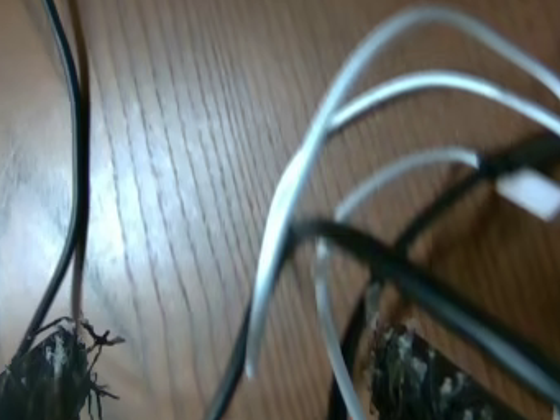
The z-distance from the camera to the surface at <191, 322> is 0.204 m.
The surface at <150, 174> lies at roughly 0.203 m from the camera.
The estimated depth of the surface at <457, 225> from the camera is 0.180 m.
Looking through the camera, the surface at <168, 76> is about 0.198 m away.
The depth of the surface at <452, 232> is 0.181 m.
